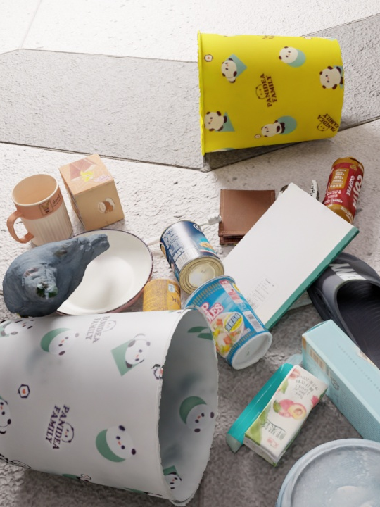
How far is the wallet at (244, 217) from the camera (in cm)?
111.8
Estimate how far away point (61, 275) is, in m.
0.855
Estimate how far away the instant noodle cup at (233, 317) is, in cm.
92.3
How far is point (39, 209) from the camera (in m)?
1.089
